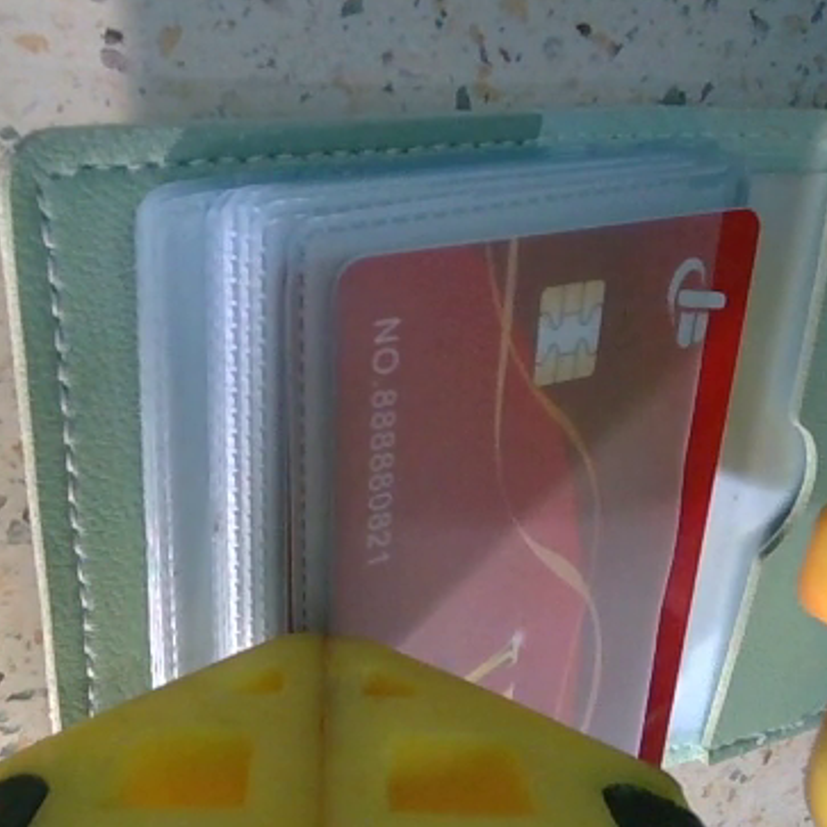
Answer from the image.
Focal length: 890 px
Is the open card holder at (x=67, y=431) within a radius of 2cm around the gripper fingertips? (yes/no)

No.

